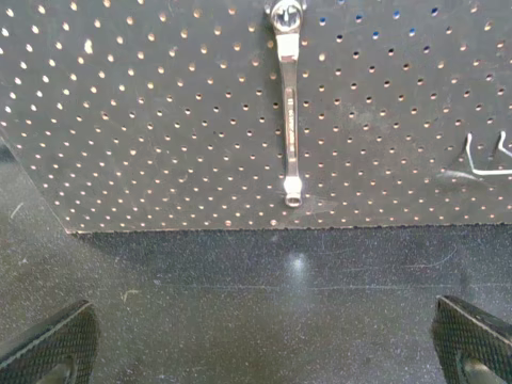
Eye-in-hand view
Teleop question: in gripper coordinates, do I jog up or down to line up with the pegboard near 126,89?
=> up
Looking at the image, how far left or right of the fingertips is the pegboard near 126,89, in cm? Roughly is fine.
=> left 13
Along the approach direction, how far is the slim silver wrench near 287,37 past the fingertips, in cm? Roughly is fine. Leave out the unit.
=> 20
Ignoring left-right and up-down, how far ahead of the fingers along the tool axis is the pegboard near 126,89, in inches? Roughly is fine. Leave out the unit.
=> 9
